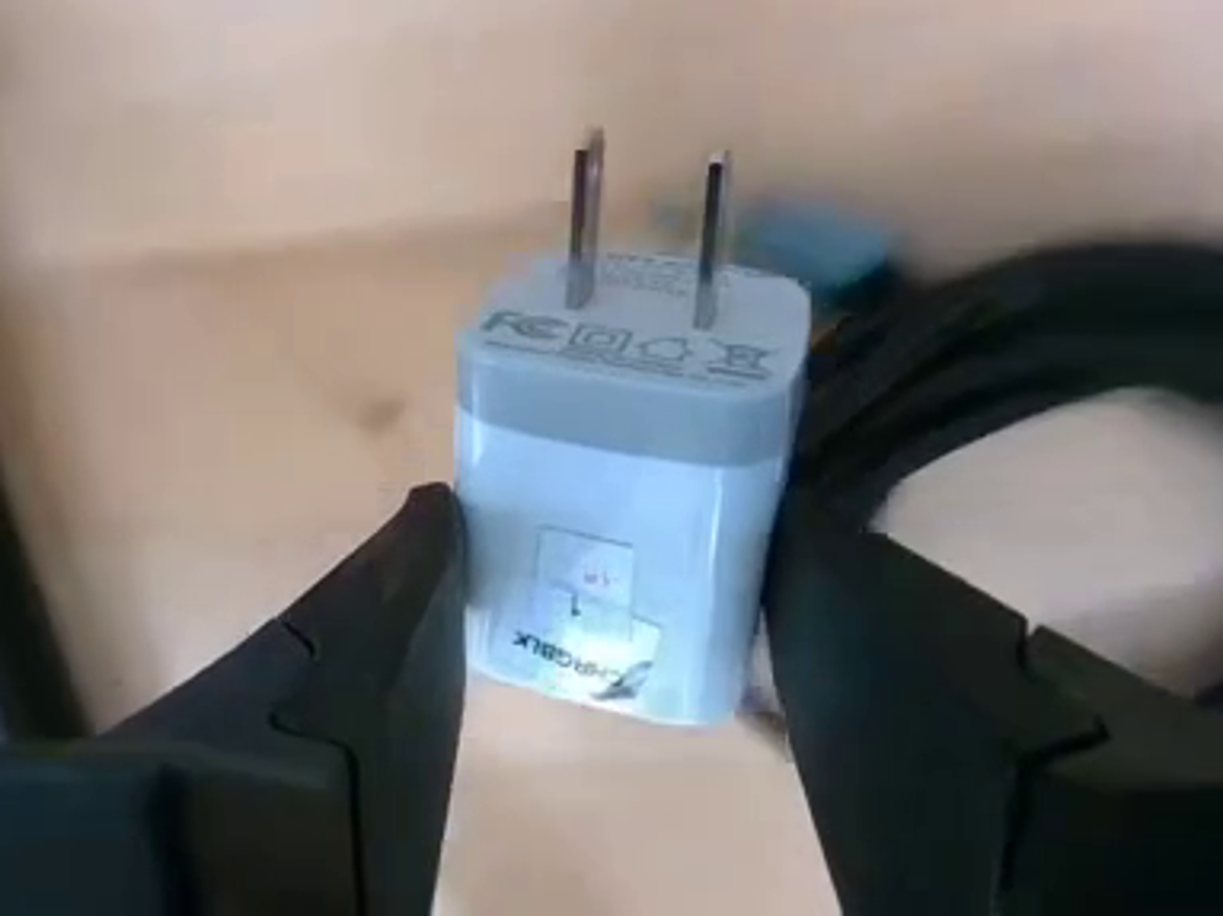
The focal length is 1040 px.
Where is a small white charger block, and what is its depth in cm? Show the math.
Position in the image: (630, 352)
Edges: (460, 395), (786, 459)
Apparent size = sqrt((786 - 460)^2 + (459 - 395)^2) = 332 px
True size ≈ 2.9 cm
Distance from the camera = focal length * true size / apparent size = 1040 * 2.9 / 332 = 9.1 cm
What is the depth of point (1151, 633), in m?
0.149
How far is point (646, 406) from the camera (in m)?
0.089
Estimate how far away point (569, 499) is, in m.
0.094
